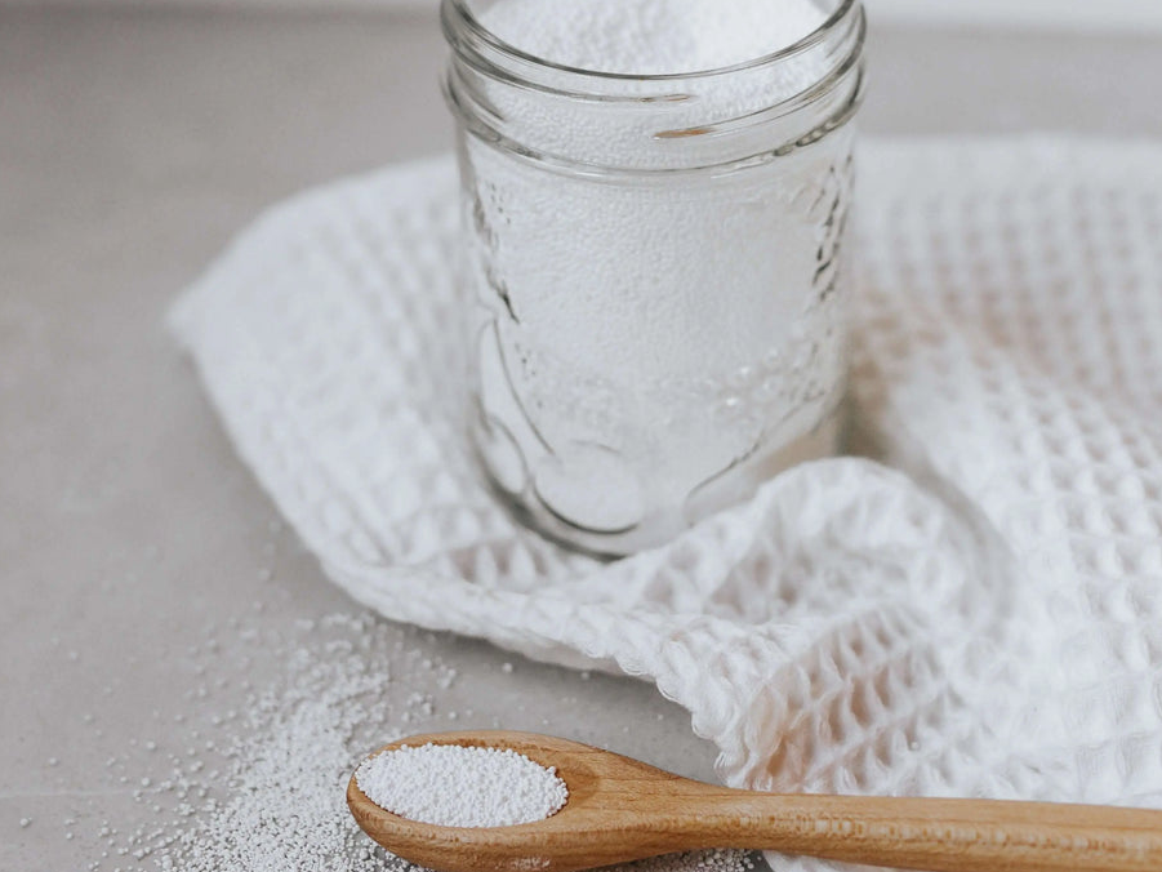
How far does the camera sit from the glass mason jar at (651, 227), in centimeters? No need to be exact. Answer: 39cm
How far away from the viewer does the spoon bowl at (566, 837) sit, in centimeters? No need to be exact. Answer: 37cm
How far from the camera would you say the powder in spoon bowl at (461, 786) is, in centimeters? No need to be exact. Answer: 38cm
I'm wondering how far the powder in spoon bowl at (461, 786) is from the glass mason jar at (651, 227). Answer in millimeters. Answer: 95mm
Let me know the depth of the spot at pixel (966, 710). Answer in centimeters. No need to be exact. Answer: 40cm
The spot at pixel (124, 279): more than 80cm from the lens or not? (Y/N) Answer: N
